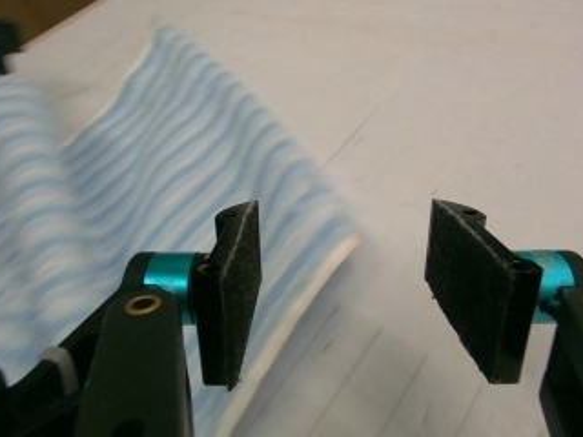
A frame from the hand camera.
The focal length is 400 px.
What depth would a depth sensor at the camera report for the spot at x=153, y=148?

27.1 cm, roughly.

From this vantage point, how far off is the spot at x=543, y=153?

That's 18.1 cm.

As seen in the photo, which lies farther from the camera: the spot at x=257, y=115 or the spot at x=272, y=257?

The spot at x=257, y=115 is further.

Report the depth value at the spot at x=79, y=53.

Somewhere near 42.8 cm.

